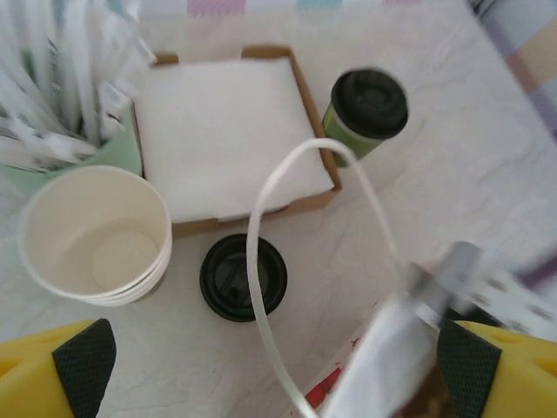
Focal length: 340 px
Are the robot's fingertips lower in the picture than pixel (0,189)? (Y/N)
Y.

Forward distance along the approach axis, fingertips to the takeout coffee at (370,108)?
29.2 cm.

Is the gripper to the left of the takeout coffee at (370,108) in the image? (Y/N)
Y.

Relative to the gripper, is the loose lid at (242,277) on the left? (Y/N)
Y.

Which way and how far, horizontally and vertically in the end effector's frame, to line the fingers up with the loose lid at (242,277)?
3.3 cm to the left, 15.1 cm down.

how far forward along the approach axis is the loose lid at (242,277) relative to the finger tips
22.7 cm.

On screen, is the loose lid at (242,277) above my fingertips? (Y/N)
Y.

